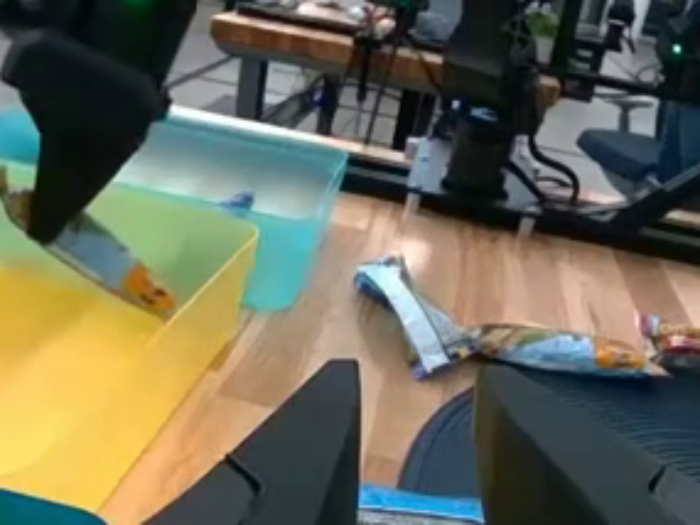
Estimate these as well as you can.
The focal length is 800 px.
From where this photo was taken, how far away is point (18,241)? Looking through the camera, point (18,241) is about 49.7 cm away.
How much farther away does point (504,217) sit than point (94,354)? The offset in depth of point (504,217) relative to point (94,354) is 31.4 cm.
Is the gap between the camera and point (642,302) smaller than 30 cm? No.
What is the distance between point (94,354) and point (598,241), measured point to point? The segment joining point (94,354) and point (598,241) has a length of 49.6 cm.
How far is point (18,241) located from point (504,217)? The real-world distance between point (18,241) and point (504,217) is approximately 43.1 cm.
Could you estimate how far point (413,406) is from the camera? The z-distance from the camera to point (413,406) is 43.9 cm.
